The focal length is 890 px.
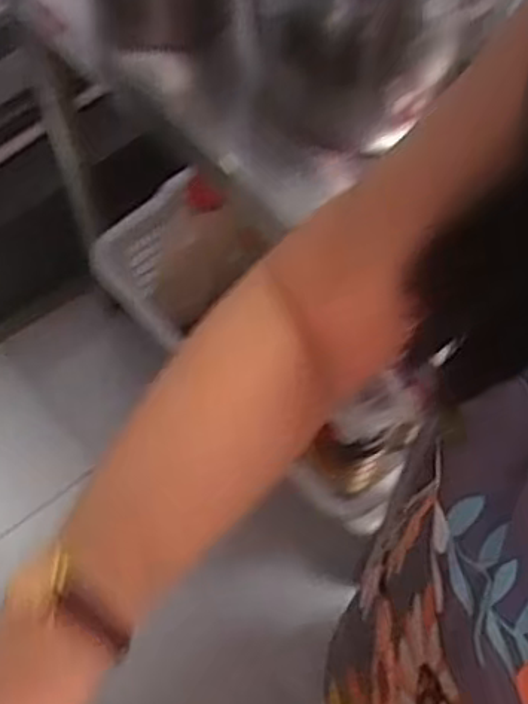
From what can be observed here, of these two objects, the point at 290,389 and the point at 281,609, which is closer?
the point at 290,389

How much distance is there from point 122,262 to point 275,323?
0.915 meters

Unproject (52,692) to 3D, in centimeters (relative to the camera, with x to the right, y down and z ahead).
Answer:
(-8.0, 13.0, 32.4)

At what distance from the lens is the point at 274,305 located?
0.372 metres

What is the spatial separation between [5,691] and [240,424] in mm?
140

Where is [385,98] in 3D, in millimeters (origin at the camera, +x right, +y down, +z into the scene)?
(91, -188, 692)

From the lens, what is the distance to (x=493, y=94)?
306 millimetres

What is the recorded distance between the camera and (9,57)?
1.272 metres

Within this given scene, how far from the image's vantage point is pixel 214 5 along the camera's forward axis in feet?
2.515

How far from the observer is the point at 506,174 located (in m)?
0.298

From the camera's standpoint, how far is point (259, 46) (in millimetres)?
713

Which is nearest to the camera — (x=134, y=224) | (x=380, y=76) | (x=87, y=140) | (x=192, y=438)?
(x=192, y=438)

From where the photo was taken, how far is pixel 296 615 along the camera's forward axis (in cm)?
127.6

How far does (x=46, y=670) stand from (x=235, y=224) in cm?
86.2

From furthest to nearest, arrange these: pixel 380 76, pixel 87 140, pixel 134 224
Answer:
pixel 87 140 → pixel 134 224 → pixel 380 76

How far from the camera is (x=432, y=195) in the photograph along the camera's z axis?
0.328 metres

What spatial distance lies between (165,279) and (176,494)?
2.723 feet

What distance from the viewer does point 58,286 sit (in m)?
1.474

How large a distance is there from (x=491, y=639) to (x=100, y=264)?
3.321 ft

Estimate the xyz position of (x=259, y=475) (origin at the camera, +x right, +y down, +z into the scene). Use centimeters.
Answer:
(-0.2, 5.4, 38.4)

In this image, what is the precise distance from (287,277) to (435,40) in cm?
34.7

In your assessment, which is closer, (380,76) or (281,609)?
(380,76)
